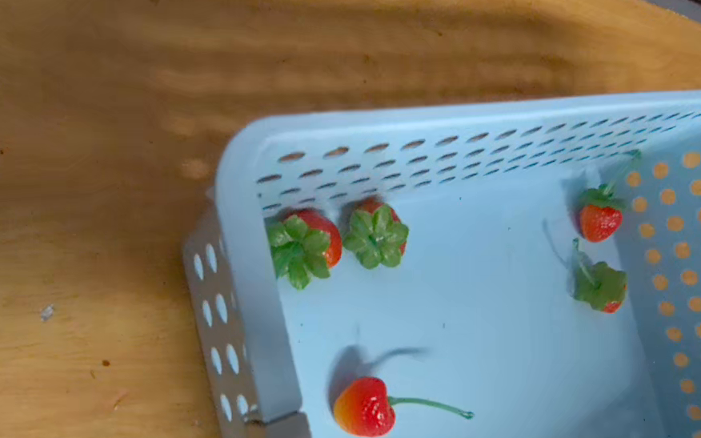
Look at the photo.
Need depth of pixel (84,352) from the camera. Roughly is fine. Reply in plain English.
It's about 17 cm away.
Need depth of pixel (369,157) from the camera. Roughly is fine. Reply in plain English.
It's about 18 cm away.
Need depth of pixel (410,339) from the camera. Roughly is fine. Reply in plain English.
It's about 25 cm away.
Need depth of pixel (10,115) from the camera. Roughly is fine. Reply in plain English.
It's about 18 cm away.
